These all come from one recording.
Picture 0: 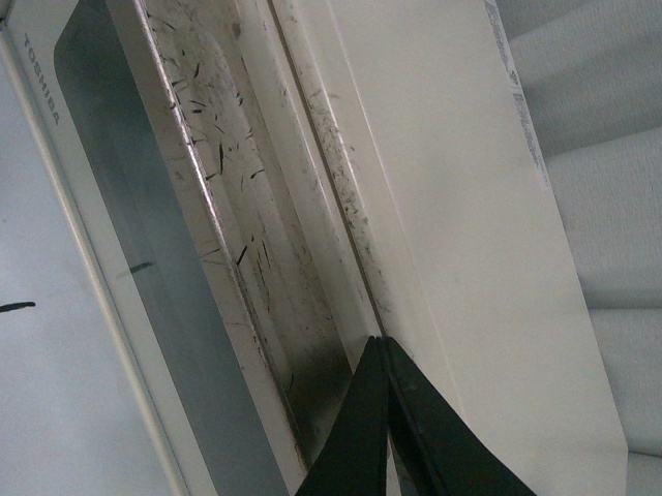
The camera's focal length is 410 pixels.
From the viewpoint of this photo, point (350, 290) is 10 centimetres away.
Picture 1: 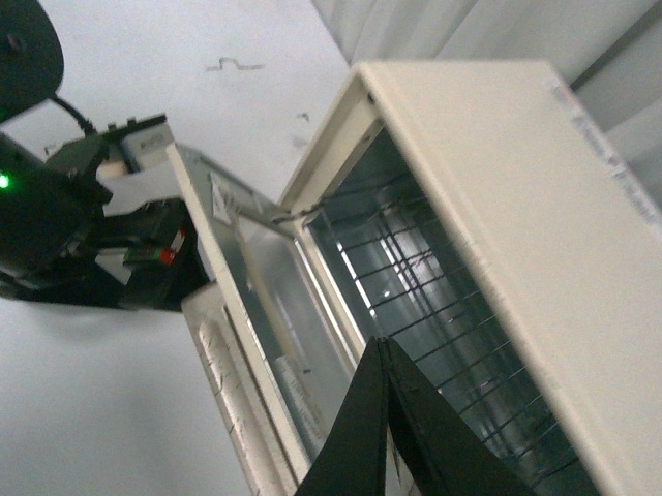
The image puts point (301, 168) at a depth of 29 centimetres.
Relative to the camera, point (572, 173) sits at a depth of 27 centimetres.
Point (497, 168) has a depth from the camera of 24 centimetres.
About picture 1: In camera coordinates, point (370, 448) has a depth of 6 centimetres.
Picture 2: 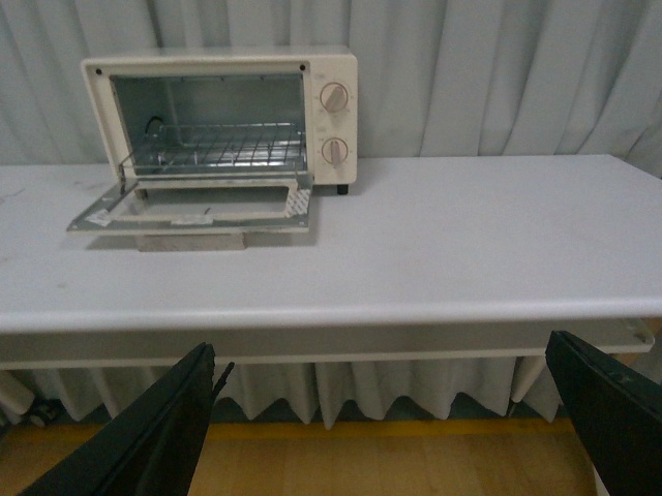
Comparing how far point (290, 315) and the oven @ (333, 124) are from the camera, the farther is the oven @ (333, 124).
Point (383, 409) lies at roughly 106 centimetres from the camera.
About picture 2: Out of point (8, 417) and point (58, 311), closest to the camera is point (58, 311).
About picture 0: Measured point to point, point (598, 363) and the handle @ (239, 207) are 25 centimetres apart.
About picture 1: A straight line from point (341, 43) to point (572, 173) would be 39 centimetres long.
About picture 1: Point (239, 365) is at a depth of 20 centimetres.
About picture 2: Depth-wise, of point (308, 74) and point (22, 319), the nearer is point (22, 319).
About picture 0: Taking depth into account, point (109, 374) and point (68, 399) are 2 centimetres apart.
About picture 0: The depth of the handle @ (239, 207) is 9 centimetres.
